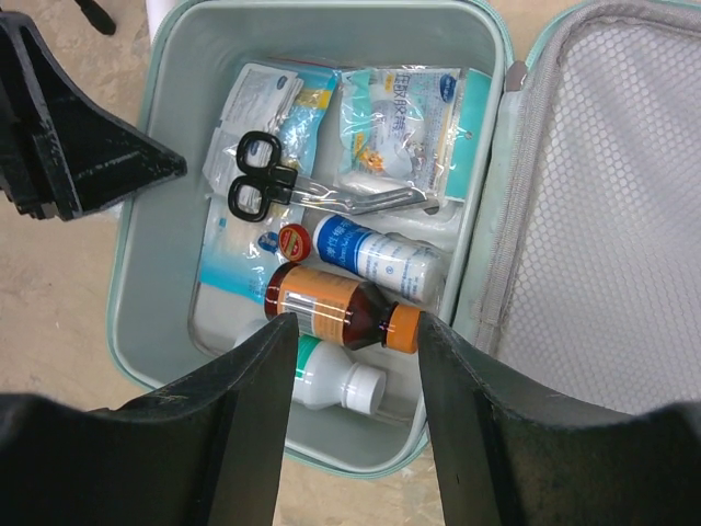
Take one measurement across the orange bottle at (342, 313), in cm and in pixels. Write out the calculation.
True span ≈ 4.0 cm
Endpoints: (336, 341), (351, 279)
Span in the image = √((351 − 336)² + (341 − 279)²) = 64 px
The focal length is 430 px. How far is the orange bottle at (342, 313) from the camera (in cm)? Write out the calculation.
Depth = focal length × true span ÷ span in the image = 430 × 4.0 ÷ 64 = 26.9 cm
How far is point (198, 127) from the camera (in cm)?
31.2
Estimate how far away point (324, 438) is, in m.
0.243
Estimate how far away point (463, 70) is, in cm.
25.7
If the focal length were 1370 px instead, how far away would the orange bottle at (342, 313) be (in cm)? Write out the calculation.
Depth = focal length × true span ÷ span in the image = 1370 × 4.0 ÷ 64 = 85.6 cm
